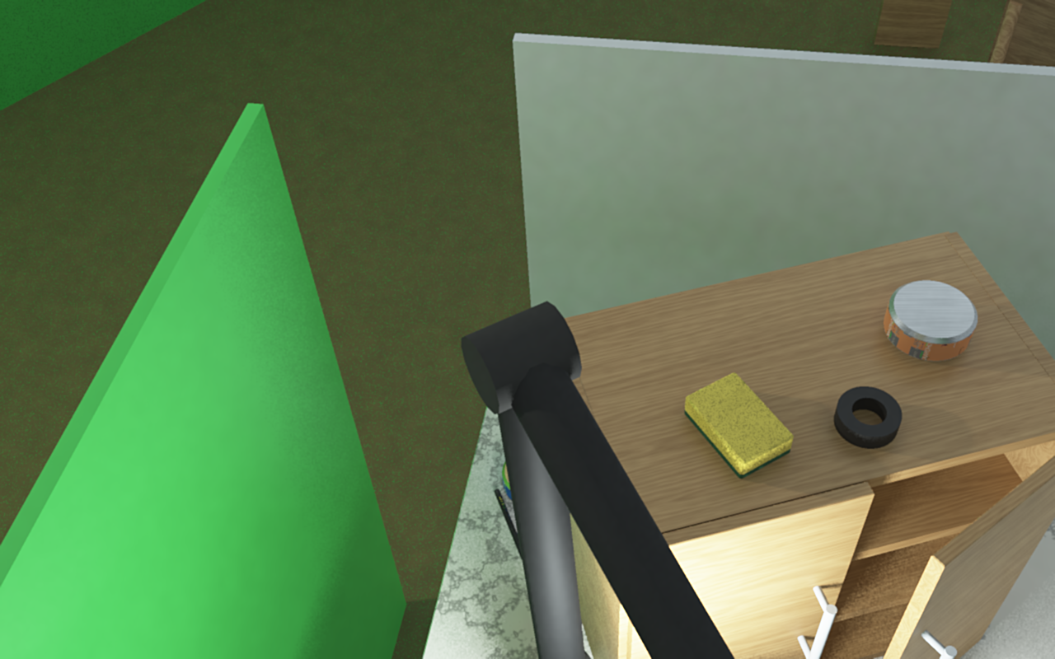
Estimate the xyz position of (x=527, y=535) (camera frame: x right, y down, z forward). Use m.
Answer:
(0.000, 0.178, 0.932)

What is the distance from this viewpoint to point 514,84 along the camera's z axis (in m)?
3.538

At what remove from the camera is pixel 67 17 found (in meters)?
3.594

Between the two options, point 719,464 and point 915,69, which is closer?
point 719,464

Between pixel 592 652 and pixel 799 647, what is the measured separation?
27.0cm

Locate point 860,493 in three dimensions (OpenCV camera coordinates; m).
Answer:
(0.302, 0.148, 0.982)

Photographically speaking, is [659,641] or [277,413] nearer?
[659,641]

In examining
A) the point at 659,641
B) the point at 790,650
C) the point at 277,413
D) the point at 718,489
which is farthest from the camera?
the point at 277,413

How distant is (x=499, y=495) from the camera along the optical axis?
150.9cm

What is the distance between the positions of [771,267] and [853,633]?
0.684 m

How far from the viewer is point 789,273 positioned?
116.4 cm

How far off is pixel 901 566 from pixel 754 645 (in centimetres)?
21.0

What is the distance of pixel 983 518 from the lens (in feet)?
3.145

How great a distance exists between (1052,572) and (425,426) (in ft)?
5.112

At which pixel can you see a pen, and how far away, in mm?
[508, 519], 1483 mm

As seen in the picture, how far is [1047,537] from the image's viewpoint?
1.434 m

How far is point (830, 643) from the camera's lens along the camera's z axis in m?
1.337

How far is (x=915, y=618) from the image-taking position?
1.009m
